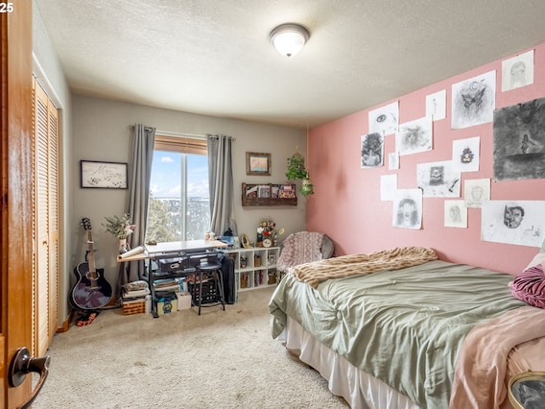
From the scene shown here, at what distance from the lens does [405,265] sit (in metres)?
2.58

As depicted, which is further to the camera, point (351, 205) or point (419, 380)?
point (351, 205)

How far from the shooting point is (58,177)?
2.65 m

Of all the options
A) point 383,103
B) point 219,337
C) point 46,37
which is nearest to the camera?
point 46,37

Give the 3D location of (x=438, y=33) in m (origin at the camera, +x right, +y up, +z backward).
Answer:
(1.19, 1.23, -2.00)

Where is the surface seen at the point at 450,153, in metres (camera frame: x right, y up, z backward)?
(1.76, 0.51, -2.74)

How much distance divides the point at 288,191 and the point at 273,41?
9.05 ft

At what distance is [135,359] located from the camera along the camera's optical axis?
229cm

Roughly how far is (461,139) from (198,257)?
9.78ft

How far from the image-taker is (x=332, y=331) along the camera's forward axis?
6.33ft

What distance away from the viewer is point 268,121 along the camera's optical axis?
432 centimetres

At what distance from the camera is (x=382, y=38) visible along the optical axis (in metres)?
2.08

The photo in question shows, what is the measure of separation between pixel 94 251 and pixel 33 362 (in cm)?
302

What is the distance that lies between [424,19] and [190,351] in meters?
3.09

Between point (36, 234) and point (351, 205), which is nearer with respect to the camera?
point (36, 234)

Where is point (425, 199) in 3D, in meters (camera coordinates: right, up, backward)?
(1.65, 0.06, -2.98)

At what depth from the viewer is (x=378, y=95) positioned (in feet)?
10.5

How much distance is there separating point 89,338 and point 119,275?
0.91 metres

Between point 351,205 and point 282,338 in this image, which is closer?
point 282,338

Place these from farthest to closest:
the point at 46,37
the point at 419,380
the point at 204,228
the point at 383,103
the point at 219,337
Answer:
the point at 204,228, the point at 383,103, the point at 219,337, the point at 46,37, the point at 419,380

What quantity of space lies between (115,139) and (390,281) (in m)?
3.43

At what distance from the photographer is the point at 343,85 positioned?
2941 millimetres

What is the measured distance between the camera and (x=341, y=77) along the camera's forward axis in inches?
108
